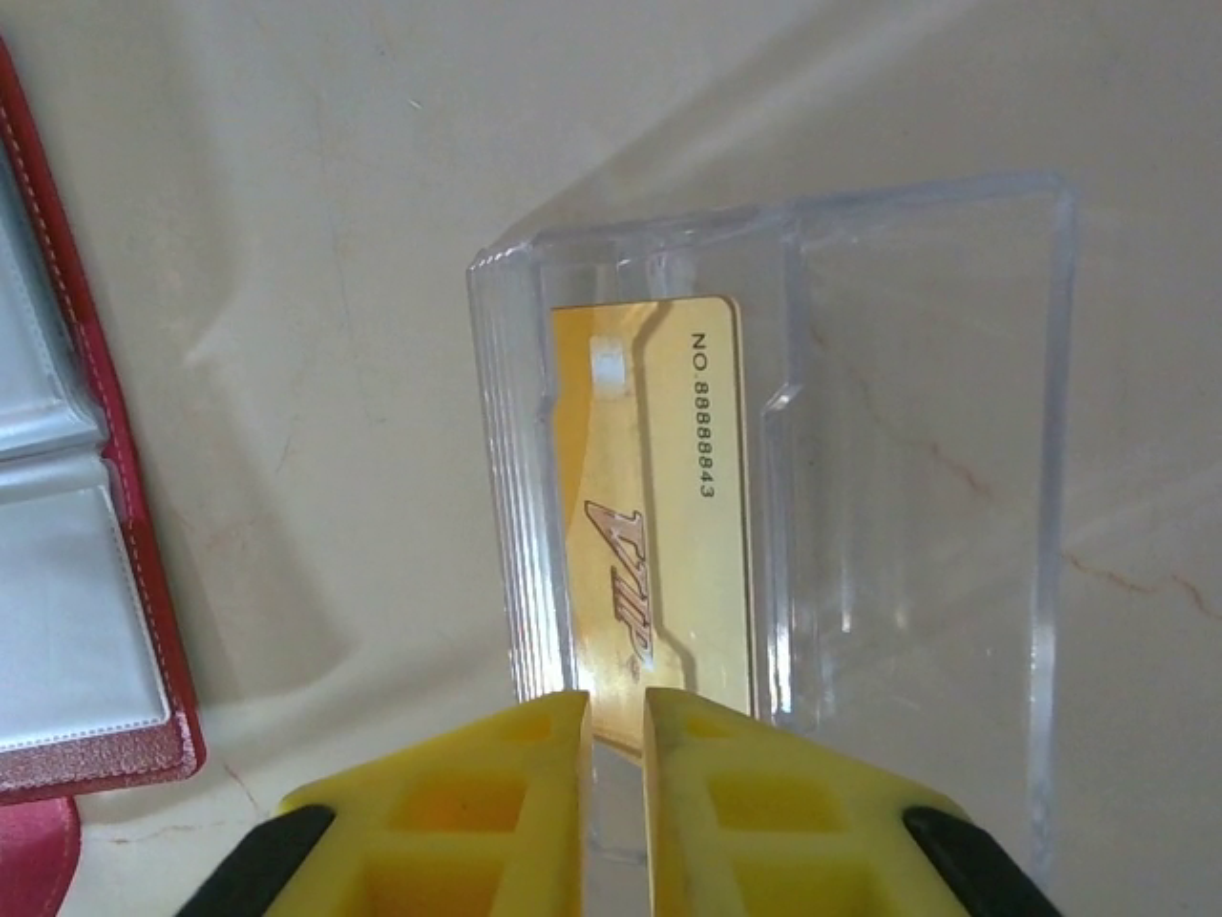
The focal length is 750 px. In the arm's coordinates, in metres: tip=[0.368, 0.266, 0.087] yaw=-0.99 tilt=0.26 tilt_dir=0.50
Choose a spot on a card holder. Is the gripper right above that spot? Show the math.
Card holder: at (100, 715)
Spot straight below the gripper: (611, 603)
Gap right in the image ≈ -0.109 m
Gap up in the image ≈ -0.035 m
Image right, in the arm's axes = (cos(yaw), sin(yaw)) = (cos(-0.99), sin(-0.99)) = (0.549, -0.836)
Image up, in the arm's axes = (-sin(yaw), cos(yaw)) = (0.836, 0.549)
Move = gap right × image right + gap up × image up = -0.109 × (0.549, -0.836) + (-0.035) × (0.836, 0.549) = (-0.089, 0.072) m
New position = tip + move = (0.368, 0.266) + (-0.089, 0.072) = (0.279, 0.338) m
Length of the move = √((-0.089)² + 0.072²) = 0.114 m
Lined up (within 0.02 m)? 0.114 ≥ 0.02, so no
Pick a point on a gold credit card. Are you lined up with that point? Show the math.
Gold credit card: at (652, 383)
Spot straight below the gripper: (611, 603)
Gap right in the image ≈ 0.006 m
Gap up in the image ≈ 0.039 m
Image right, in the arm's axes = (cos(yaw), sin(yaw)) = (cos(-0.99), sin(-0.99)) = (0.549, -0.836)
Image up, in the arm's axes = (-sin(yaw), cos(yaw)) = (0.836, 0.549)
Move = gap right × image right + gap up × image up = 0.006 × (0.549, -0.836) + 0.039 × (0.836, 0.549) = (0.036, 0.016) m
New position = tip + move = (0.368, 0.266) + (0.036, 0.016) = (0.404, 0.282) m
Length of the move = √(0.036² + 0.016²) = 0.039 m
Lined up (within 0.02 m)? 0.039 ≥ 0.02, so no
